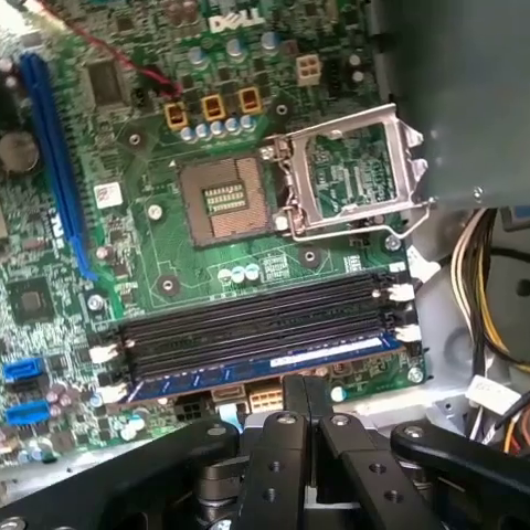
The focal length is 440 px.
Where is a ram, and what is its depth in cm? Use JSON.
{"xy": [250, 370], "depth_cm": 20.6}
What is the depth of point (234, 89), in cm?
21.3
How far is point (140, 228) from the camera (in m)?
0.222
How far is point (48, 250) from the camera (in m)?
0.222
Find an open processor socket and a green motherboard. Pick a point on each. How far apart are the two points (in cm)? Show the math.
Open processor socket: at (222, 198), depth ≈ 22.0 cm
Green motherboard: at (150, 276), depth ≈ 22.4 cm
Offset across the image ≈ 5.4 cm
Depth offset = 22.4 - 22.0 = 0.4 cm
Total distance = √(offset across the image² + depth offset²) = √(5.4² + 0.4²) = 5.4 cm
